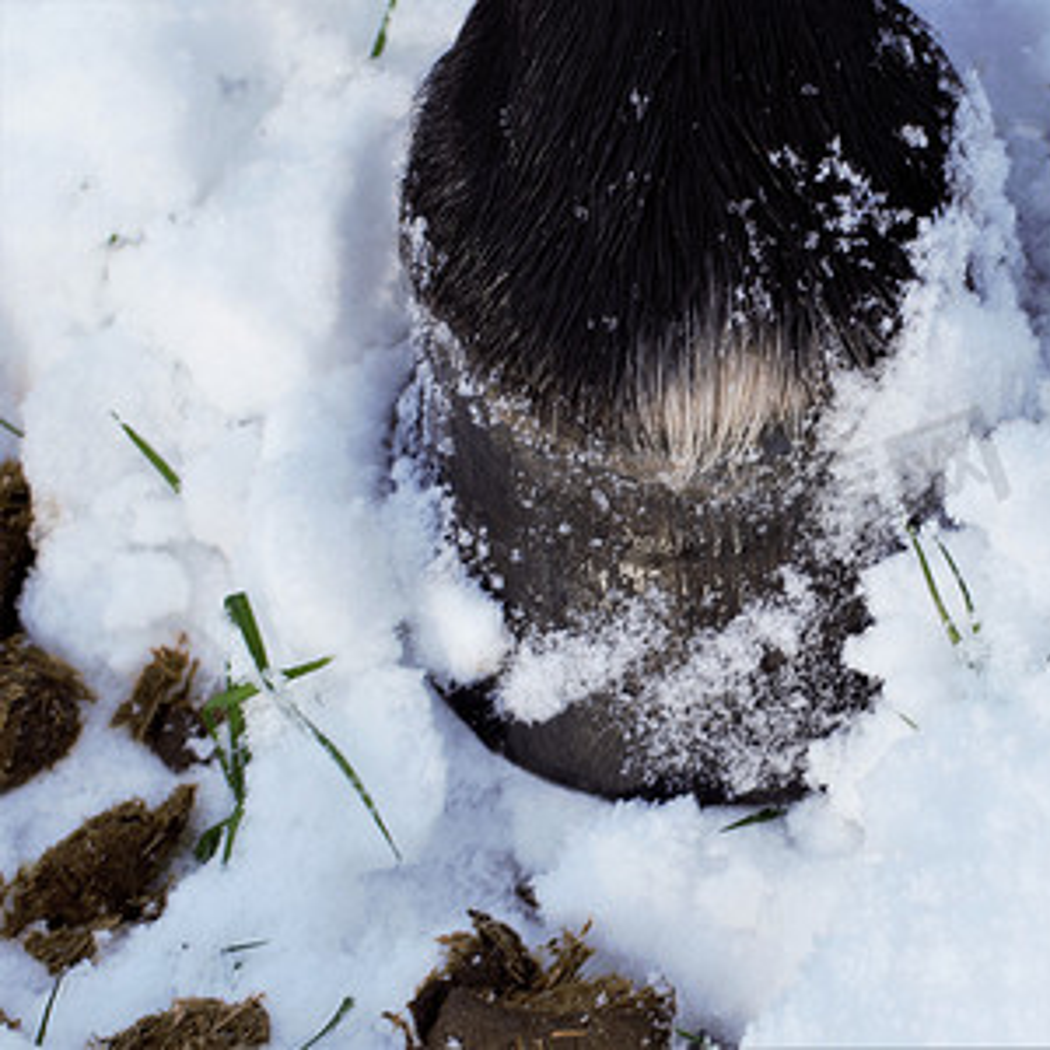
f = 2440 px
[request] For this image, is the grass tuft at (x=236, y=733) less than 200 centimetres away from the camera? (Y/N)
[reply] Y
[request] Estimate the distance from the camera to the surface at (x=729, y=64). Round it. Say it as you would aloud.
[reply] sixty-two centimetres
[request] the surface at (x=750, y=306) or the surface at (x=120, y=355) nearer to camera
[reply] the surface at (x=750, y=306)
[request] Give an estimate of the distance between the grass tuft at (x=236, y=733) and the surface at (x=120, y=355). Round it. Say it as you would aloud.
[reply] fourteen centimetres
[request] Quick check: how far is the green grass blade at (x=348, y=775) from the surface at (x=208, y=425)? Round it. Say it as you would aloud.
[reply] thirteen centimetres
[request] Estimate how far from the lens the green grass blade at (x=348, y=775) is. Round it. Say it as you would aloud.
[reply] seventy-one centimetres
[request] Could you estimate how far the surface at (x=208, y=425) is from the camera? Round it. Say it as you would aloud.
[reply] seventy-seven centimetres
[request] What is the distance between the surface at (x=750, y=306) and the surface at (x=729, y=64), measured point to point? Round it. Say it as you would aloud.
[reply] six centimetres
